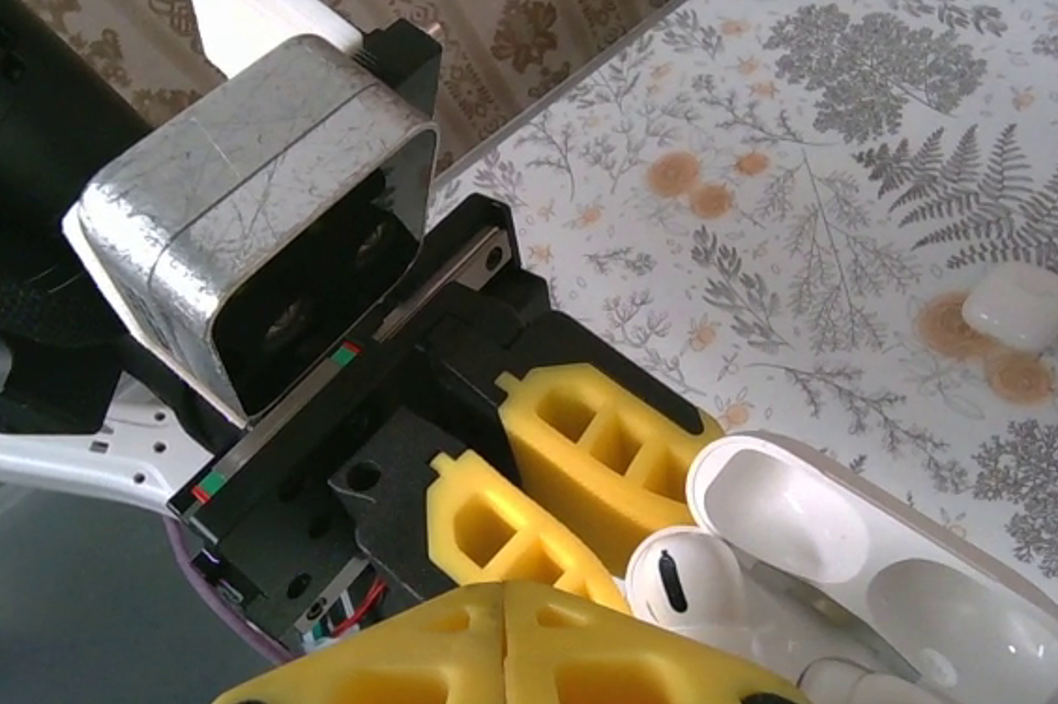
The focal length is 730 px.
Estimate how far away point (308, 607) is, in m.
0.160
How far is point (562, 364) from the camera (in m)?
0.144
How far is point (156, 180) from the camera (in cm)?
8.6
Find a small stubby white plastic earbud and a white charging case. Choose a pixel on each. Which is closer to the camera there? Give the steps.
Small stubby white plastic earbud: pixel (1023, 304), depth ≈ 37.6 cm
White charging case: pixel (995, 646), depth ≈ 10.3 cm
Comparison: 10.3 < 37.6
Closer to the camera: white charging case
